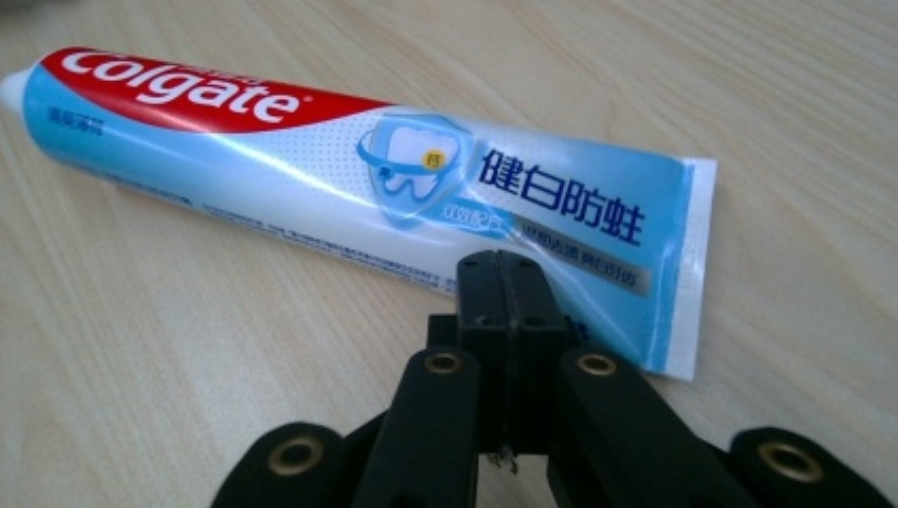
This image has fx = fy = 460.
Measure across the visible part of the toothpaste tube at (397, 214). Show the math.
Actual size ≈ 18.5 cm
Endpoints: (44, 151), (701, 269)
Size in pixels = √((701 - 44)² + (269 - 151)²) = 668 px
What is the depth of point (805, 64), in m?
0.14
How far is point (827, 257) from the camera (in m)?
0.12
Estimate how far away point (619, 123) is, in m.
0.14
